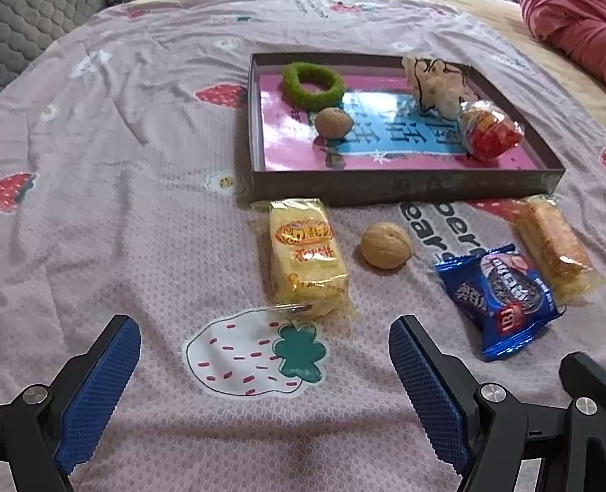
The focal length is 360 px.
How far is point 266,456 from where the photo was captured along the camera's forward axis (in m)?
0.152

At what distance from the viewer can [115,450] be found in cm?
14.0

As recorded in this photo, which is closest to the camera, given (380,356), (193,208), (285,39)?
(380,356)

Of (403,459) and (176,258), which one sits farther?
(176,258)

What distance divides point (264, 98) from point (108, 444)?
13.92 inches

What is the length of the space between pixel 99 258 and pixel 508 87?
22.61 inches

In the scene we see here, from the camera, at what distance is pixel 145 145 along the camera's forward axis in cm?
30.7

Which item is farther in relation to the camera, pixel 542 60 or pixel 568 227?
pixel 542 60

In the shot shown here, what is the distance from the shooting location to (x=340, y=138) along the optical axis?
0.329 meters

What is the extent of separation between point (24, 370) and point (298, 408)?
164 mm

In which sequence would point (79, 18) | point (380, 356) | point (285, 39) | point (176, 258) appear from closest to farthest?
point (380, 356), point (176, 258), point (285, 39), point (79, 18)

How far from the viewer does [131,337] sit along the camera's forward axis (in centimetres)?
10.8

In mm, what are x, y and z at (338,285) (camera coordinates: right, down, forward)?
(20, 22, 194)

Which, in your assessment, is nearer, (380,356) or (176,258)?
(380,356)

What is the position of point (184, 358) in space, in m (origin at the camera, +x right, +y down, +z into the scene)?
(-0.063, 0.062, 0.180)

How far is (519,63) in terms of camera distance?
53.5 centimetres

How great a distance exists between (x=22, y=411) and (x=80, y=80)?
497mm

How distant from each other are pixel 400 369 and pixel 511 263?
0.487ft

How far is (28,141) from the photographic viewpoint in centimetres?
30.0

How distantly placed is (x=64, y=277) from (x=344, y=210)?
0.212 m

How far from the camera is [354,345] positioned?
0.195 metres

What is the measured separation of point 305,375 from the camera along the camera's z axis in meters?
0.183

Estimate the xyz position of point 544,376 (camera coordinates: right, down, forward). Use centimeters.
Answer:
(15.0, 8.1, 17.3)
